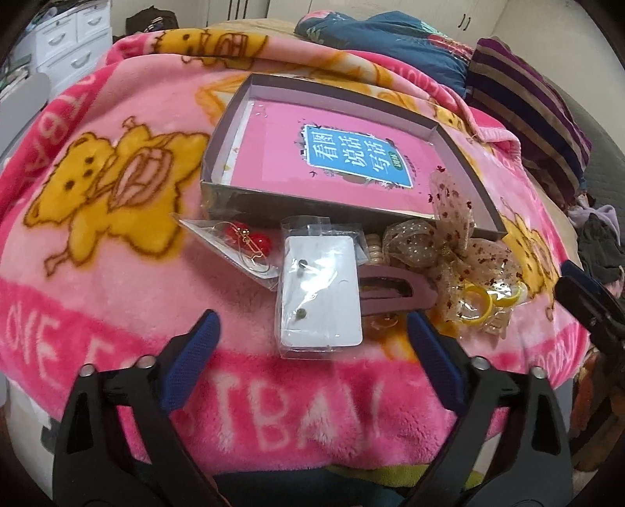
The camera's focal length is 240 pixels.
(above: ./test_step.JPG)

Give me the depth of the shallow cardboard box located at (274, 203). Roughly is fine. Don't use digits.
One hundred fifty-one millimetres.
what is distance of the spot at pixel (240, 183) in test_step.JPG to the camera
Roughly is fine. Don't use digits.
One hundred ninety-two millimetres.
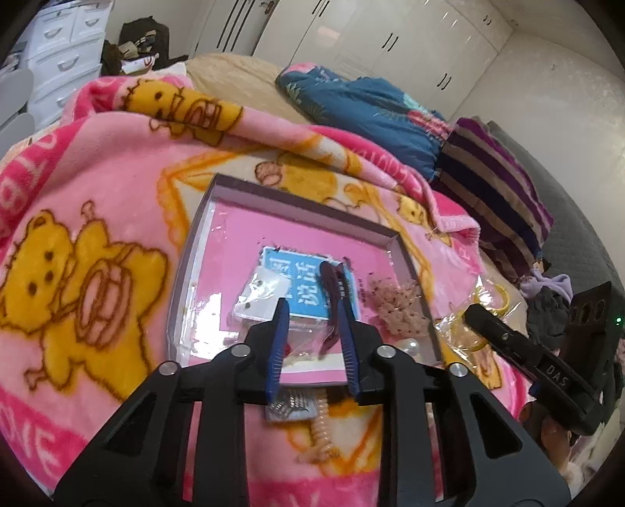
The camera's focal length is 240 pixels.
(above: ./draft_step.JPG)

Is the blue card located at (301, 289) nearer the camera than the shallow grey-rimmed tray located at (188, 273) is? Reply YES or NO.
NO.
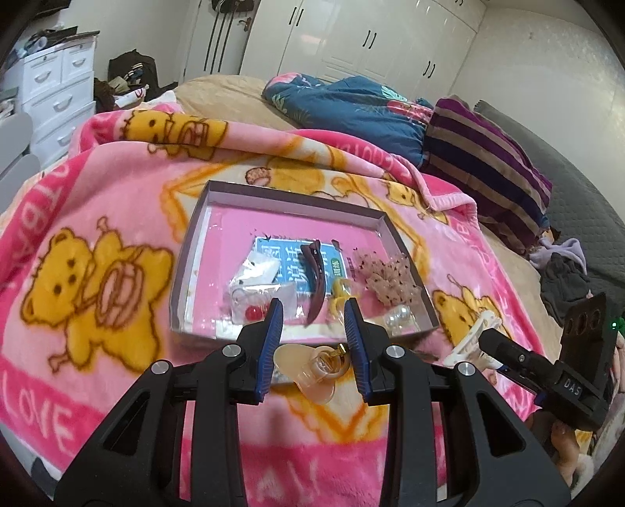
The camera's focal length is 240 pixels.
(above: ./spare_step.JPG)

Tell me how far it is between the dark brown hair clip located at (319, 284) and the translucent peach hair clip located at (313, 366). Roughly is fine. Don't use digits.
One hundred sixty-eight millimetres.
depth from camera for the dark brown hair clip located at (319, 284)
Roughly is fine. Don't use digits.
Two hundred seventy-four millimetres.
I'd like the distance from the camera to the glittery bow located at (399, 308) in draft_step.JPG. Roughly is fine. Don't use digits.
Two hundred ninety-one millimetres.
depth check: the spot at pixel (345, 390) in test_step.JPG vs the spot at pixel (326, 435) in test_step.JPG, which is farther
The spot at pixel (345, 390) in test_step.JPG.
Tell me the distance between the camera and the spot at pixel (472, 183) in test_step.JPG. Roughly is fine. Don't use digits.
Two hundred sixty-two millimetres.
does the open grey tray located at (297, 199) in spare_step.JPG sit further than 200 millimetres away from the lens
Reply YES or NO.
YES.
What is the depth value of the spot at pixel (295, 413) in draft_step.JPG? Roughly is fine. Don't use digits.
One hundred sixty-seven millimetres.
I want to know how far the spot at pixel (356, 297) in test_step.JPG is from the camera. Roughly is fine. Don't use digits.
One hundred twenty-two millimetres.
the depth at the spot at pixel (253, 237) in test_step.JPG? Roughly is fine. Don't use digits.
One hundred forty-nine millimetres.
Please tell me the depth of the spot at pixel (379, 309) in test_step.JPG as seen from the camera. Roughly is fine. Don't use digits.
One hundred thirty-five millimetres.
